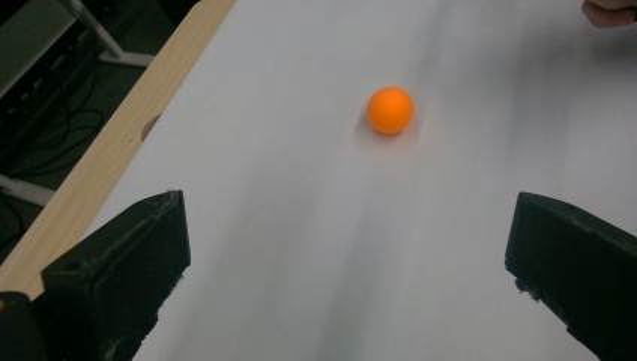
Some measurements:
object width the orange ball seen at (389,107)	3.9 centimeters
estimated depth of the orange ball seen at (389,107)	26.8 centimeters
